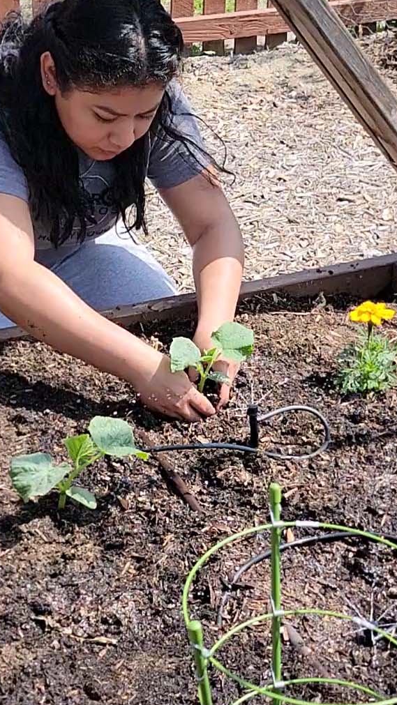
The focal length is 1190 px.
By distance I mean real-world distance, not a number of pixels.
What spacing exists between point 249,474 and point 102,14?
88 cm

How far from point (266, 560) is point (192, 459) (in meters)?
0.30

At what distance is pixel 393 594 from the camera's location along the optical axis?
6.29ft

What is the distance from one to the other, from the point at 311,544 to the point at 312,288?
872 mm

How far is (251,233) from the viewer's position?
447cm

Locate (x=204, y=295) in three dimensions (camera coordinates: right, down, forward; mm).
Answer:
(13, -121, 2541)

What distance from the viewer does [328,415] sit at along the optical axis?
7.76 ft

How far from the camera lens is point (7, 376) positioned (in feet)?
8.08

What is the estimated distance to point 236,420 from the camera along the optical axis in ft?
7.74

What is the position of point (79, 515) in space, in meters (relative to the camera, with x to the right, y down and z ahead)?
(-0.21, 0.29, 2.10)

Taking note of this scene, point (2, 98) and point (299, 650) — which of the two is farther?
point (2, 98)

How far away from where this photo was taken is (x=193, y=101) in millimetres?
5676

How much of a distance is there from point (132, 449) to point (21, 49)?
0.90 metres

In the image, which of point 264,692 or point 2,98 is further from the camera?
point 2,98

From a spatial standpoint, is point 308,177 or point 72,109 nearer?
point 72,109

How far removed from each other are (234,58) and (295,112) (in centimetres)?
91

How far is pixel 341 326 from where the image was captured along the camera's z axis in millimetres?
2671

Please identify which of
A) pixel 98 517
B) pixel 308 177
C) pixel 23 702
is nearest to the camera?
pixel 23 702

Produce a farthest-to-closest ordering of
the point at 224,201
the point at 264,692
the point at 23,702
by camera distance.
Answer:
the point at 224,201
the point at 23,702
the point at 264,692

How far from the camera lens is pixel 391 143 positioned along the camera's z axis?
2648 millimetres

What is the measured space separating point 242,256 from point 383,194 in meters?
2.28

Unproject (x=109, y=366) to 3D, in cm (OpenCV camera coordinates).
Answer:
(-17, 3, 229)

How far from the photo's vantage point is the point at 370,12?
6.52 meters
